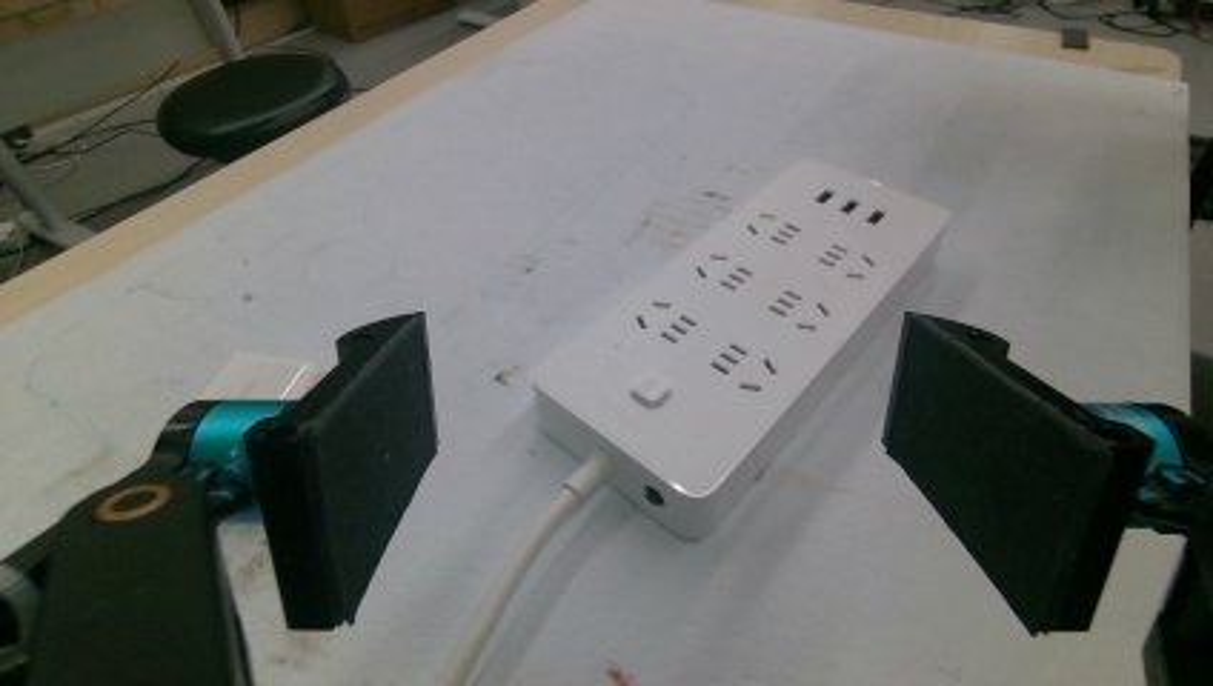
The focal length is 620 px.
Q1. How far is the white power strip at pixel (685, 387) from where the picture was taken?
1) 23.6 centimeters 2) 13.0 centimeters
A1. 1

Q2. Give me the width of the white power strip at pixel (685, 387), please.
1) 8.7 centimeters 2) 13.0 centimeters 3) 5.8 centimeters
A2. 1

